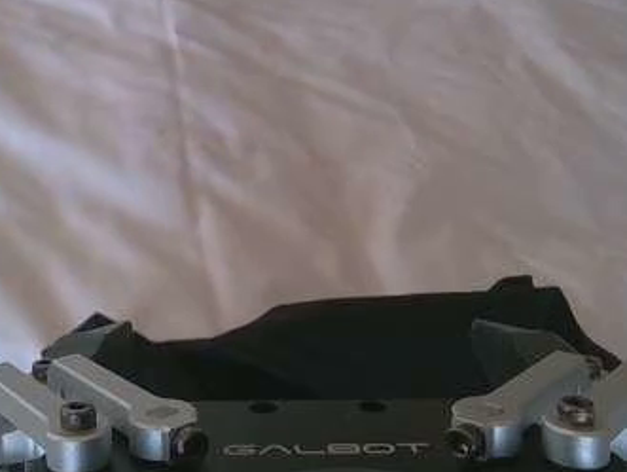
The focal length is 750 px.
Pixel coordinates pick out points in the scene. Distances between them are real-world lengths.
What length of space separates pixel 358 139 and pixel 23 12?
15.54 inches

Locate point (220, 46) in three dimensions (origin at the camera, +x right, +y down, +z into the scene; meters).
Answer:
(-0.088, -0.180, 0.690)

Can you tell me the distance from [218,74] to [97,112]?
119mm

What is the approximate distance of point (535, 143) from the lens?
0.643 meters

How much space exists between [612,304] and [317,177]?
0.210 metres

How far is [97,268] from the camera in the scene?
0.427 metres

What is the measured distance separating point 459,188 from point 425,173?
2.8cm

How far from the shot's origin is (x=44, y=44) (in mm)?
668

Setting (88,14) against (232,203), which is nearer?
(232,203)

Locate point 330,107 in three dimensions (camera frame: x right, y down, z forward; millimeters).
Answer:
(14, -110, 630)

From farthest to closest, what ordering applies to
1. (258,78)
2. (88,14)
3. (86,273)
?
1. (88,14)
2. (258,78)
3. (86,273)

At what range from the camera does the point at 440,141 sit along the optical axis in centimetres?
61.6

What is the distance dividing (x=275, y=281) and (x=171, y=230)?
0.076 m

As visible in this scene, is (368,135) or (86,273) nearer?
(86,273)

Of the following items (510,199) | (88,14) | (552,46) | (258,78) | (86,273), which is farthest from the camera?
(552,46)

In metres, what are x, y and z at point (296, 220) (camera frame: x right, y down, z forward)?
(-0.012, -0.011, 0.496)

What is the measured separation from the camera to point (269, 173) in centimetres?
53.1

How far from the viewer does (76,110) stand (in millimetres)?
565

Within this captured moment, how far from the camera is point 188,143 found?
538mm

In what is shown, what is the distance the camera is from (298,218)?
1.630 ft

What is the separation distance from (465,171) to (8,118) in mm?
353

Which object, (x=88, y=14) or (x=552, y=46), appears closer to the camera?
(x=88, y=14)

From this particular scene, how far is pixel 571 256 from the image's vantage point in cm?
51.9
